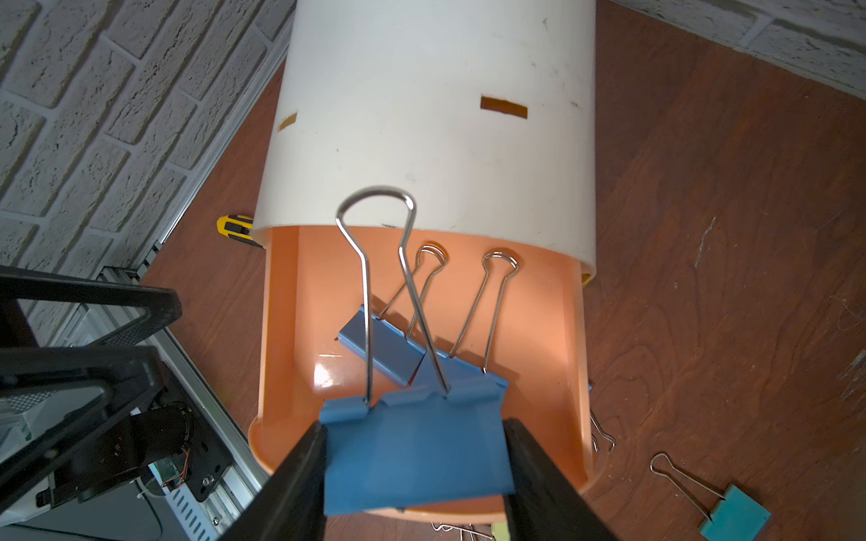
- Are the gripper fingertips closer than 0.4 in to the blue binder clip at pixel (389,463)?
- No
